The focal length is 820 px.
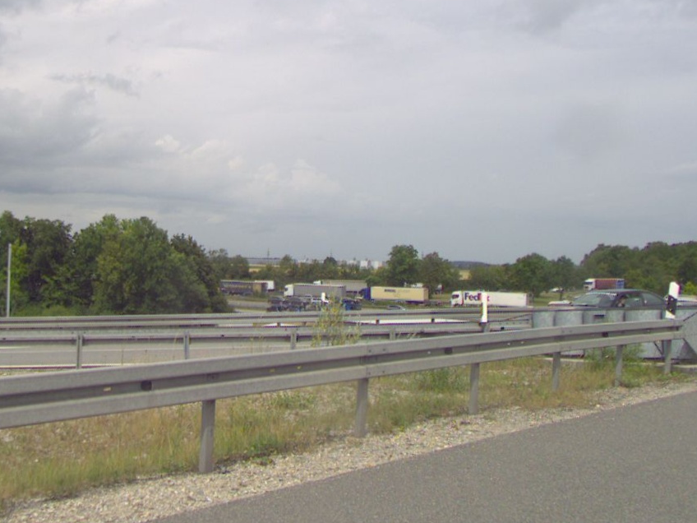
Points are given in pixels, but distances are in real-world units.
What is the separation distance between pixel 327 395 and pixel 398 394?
3.36ft

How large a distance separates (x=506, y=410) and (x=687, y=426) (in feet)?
5.48

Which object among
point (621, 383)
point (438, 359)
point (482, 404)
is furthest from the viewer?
point (621, 383)

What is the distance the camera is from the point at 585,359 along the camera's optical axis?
1601 cm

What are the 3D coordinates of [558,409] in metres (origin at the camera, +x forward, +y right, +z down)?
(9.73, 2.23, 1.57)

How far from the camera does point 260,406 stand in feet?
31.8

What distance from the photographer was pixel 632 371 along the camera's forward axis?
1255 centimetres

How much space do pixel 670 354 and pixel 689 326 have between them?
1.90ft

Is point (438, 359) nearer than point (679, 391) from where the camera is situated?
Yes

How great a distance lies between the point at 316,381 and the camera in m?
6.91

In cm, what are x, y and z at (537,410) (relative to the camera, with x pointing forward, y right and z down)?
(948, 197, 156)

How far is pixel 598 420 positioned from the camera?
8.79m

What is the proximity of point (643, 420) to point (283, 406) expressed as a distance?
3.69 m

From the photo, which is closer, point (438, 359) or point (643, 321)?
point (438, 359)

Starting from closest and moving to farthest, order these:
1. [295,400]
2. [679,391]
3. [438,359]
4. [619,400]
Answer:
[438,359] < [295,400] < [619,400] < [679,391]

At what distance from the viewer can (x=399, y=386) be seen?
12181 mm

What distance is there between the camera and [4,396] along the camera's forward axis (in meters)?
12.0

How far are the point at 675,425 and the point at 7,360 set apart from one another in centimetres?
1223

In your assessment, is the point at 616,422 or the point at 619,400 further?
the point at 619,400

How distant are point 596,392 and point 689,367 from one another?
4329 millimetres

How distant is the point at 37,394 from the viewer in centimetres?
1245

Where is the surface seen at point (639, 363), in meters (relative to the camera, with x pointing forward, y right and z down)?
(14.85, 4.65, 1.62)

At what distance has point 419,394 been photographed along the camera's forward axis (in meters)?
11.0
